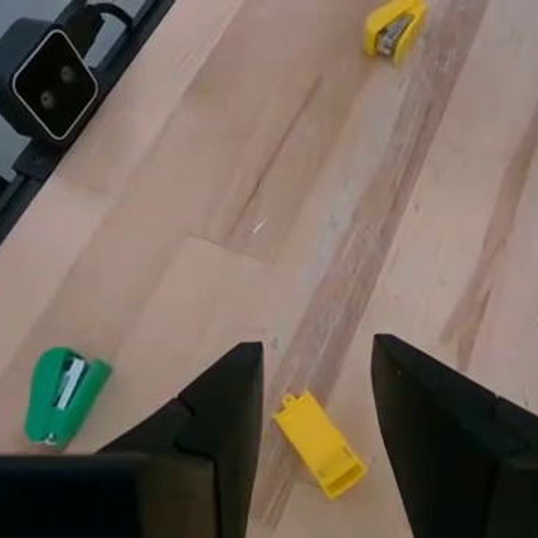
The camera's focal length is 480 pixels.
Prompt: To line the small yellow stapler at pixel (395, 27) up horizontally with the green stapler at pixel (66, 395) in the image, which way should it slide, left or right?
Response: Left

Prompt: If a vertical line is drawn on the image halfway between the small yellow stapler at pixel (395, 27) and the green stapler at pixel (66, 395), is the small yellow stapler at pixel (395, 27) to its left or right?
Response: Right

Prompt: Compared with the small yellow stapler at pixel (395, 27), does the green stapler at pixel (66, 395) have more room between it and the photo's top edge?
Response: Yes

